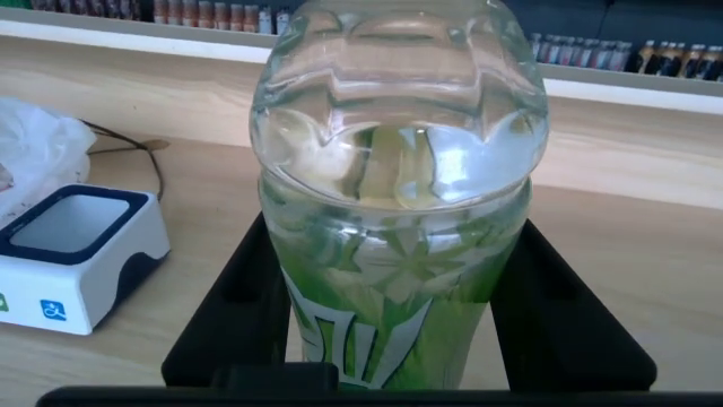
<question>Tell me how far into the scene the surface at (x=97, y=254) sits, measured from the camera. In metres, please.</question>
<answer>roughly 0.269 metres</answer>
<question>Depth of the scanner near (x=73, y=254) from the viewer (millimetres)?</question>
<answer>roughly 267 millimetres</answer>
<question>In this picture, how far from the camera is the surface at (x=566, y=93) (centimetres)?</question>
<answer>roughly 43.8 centimetres</answer>
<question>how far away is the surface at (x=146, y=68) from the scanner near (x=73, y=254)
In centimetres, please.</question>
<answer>roughly 41.4 centimetres</answer>
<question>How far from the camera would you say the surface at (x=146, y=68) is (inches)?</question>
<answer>roughly 22.6 inches</answer>
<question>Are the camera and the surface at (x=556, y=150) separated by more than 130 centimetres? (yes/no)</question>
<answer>no</answer>
